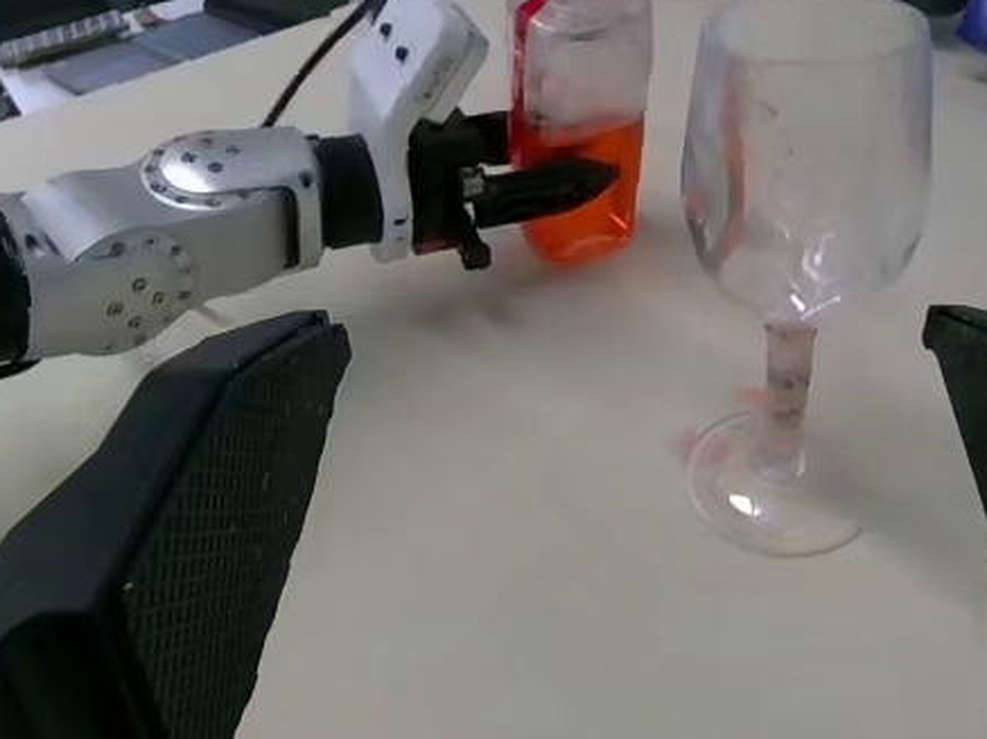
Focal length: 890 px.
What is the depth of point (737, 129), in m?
0.236
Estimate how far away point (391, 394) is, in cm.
38.0
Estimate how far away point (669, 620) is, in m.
0.282
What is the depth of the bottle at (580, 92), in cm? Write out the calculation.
Actual span ≈ 5.8 cm
Edge pixels: (512, 94), (646, 92)
Apparent span = sqrt((646 - 512)^2 + (94 - 92)^2) = 134 px
Depth = focal length * actual span / apparent span = 890 * 5.8 / 134 = 38.5 cm
